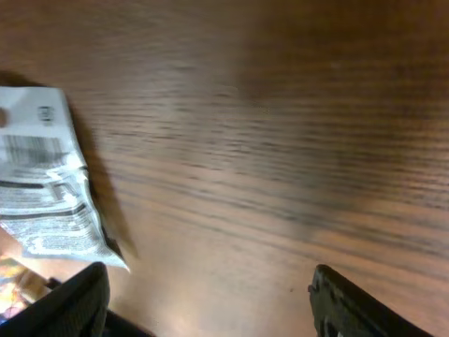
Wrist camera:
**Question:** tool tip to the barcode @ (29, 150), in tool frame
1. 9.5 cm left, then 1.3 cm up, then 7.7 cm forward
2. 9.5 cm right, then 1.3 cm up, then 7.7 cm forward
**Answer:** 1. 9.5 cm left, then 1.3 cm up, then 7.7 cm forward

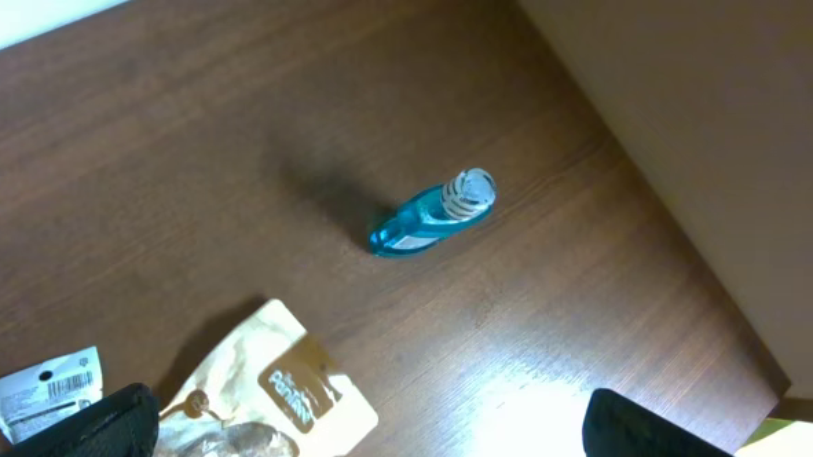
**Question:** tool tip to the cream packet @ (267, 413), in tool frame
1. 8.9 cm left, then 22.0 cm up, then 21.8 cm forward
2. 8.9 cm right, then 22.0 cm down, then 21.8 cm forward
3. 8.9 cm left, then 22.0 cm down, then 21.8 cm forward
4. 8.9 cm right, then 22.0 cm up, then 21.8 cm forward
**Answer:** 3. 8.9 cm left, then 22.0 cm down, then 21.8 cm forward

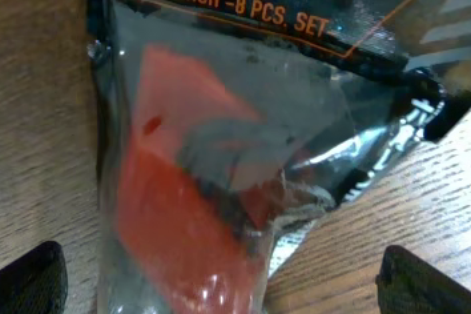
**Question:** tool tip to the packet @ (312, 17), in tool frame
1. 2.0 cm right, then 5.0 cm up, then 2.1 cm forward
2. 2.0 cm right, then 5.0 cm down, then 2.1 cm forward
**Answer:** 1. 2.0 cm right, then 5.0 cm up, then 2.1 cm forward

